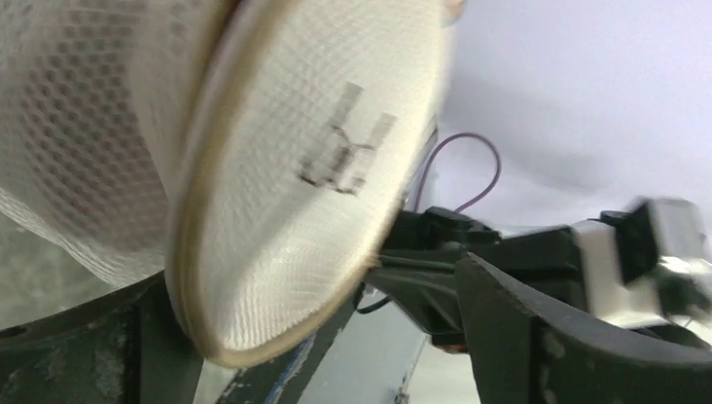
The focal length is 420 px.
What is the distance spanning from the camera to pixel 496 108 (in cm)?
68.2

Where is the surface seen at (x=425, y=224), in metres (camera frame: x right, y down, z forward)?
(0.082, 0.027, 0.500)

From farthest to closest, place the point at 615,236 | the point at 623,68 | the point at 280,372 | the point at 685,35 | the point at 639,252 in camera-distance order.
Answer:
the point at 623,68 → the point at 685,35 → the point at 280,372 → the point at 615,236 → the point at 639,252

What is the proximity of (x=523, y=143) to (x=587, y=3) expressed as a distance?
0.728ft

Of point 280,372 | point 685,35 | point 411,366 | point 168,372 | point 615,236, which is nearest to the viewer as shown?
point 168,372

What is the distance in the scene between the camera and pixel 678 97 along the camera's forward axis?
0.558 m

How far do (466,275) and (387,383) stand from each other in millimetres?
709

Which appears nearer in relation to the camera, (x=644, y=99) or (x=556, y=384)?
(x=556, y=384)

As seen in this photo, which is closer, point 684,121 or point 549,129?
point 684,121

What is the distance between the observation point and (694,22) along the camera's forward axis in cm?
50.7

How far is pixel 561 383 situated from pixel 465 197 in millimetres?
759

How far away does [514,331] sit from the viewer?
94mm

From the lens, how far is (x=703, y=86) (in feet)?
1.768

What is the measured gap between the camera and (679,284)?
0.675 ft

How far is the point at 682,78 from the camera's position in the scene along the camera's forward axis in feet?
1.786

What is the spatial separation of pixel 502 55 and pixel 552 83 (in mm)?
85

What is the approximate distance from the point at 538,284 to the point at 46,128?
0.765 feet

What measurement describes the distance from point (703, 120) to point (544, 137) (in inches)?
7.88

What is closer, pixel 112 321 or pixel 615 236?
pixel 112 321

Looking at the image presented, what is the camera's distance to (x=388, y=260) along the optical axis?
0.798 ft

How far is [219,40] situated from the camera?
0.258 ft

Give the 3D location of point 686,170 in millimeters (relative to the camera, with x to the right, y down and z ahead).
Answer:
(480, -45, 606)

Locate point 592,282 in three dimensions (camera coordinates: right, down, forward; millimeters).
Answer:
(135, 46, 237)
